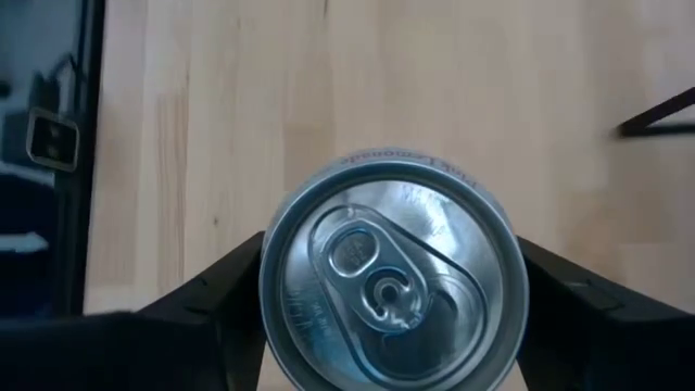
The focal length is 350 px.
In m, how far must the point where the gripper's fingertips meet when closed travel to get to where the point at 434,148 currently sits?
0.226

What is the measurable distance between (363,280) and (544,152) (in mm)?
294

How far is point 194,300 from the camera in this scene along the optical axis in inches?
2.62

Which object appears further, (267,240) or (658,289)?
(658,289)

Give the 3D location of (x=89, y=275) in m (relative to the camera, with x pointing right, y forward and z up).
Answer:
(-0.236, 0.320, -0.073)

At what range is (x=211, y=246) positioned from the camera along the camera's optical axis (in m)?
0.315

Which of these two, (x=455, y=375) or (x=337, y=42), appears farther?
(x=337, y=42)

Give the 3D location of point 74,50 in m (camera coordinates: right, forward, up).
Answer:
(-0.276, 0.353, 0.147)

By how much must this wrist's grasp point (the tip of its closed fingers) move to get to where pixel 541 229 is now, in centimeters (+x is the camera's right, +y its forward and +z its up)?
(15.3, 18.9, -1.0)

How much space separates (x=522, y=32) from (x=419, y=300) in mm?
342

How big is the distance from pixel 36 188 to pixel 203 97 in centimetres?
17.6

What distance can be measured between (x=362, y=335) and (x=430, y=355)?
0.050 ft

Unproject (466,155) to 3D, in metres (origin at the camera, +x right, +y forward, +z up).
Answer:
(0.105, 0.313, 0.035)

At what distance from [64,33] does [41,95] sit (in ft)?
0.303

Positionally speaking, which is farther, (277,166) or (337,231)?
(277,166)

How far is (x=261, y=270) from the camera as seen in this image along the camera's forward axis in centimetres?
7.9

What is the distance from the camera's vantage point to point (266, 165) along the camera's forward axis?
0.324 metres

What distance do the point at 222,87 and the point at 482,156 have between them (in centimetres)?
25.3

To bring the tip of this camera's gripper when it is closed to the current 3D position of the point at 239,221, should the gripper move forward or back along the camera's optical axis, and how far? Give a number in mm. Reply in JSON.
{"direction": "forward", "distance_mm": 208}

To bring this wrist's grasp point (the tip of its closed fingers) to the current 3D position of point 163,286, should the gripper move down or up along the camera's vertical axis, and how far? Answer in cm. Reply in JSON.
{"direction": "down", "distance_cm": 6.2}

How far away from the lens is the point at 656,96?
0.310 metres

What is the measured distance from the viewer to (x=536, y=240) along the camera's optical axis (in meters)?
0.297

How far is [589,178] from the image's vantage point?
302mm

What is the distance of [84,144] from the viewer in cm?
33.3

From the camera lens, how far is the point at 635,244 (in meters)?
0.291
